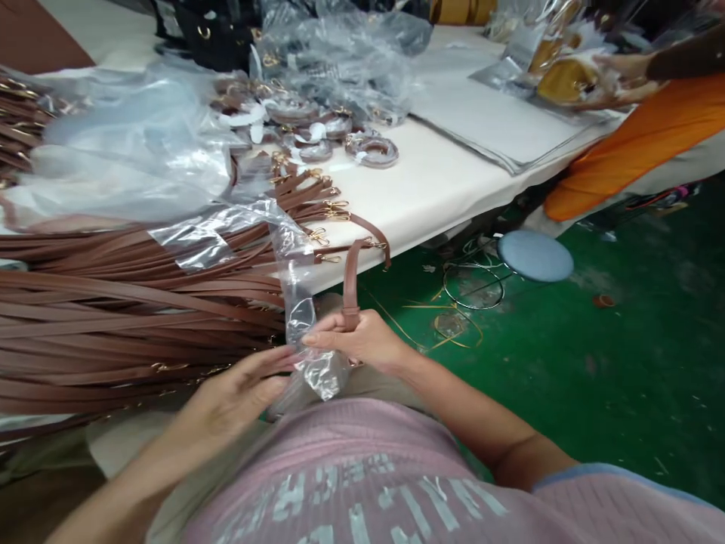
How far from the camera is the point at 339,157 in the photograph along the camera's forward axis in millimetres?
496

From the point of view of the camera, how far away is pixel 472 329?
1.100 m

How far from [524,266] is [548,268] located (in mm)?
100

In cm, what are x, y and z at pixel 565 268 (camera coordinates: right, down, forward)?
(74.0, -1.9, 79.7)

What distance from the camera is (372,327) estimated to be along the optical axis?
0.266m

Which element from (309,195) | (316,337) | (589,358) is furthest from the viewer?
(589,358)

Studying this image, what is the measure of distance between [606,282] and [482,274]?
0.971m

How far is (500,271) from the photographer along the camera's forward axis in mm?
1283

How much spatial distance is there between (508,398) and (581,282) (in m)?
1.059

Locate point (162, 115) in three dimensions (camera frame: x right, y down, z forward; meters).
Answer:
(-0.303, -0.315, 0.381)

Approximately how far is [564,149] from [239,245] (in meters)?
0.909

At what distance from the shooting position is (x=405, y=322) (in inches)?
43.25

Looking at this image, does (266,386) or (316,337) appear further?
(316,337)

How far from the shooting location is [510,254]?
0.782m

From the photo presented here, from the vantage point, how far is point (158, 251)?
279 mm

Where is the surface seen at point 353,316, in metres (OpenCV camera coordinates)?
(-0.010, 0.067, 0.272)

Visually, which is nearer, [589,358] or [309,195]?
[309,195]

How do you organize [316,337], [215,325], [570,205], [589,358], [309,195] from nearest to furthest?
[316,337]
[215,325]
[309,195]
[570,205]
[589,358]

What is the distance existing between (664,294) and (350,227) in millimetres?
2479

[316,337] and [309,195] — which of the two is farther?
[309,195]

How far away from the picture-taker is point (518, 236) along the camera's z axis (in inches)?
33.09

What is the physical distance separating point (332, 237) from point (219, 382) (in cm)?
27.1

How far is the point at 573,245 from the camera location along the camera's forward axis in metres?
1.479
